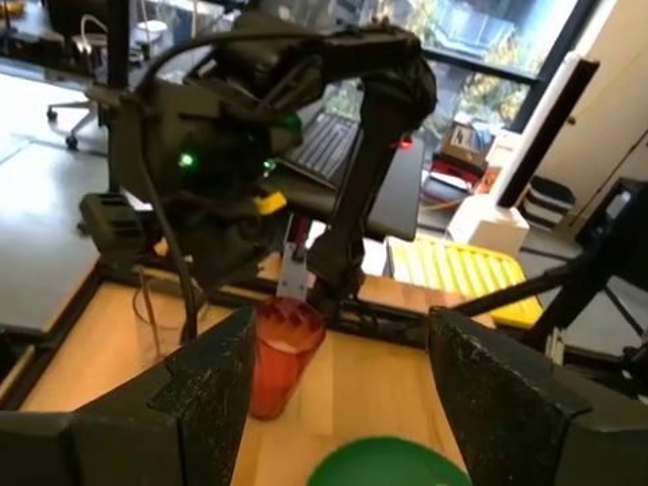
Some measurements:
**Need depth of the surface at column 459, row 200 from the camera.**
about 3.10 metres

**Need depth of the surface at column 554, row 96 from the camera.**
about 2.39 metres

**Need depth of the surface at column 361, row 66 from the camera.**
about 0.40 metres

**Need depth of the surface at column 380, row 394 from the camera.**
about 0.66 metres

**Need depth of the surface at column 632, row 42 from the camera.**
about 2.97 metres

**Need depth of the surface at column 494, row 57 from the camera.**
about 3.25 metres

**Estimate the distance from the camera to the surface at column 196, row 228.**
about 0.35 metres

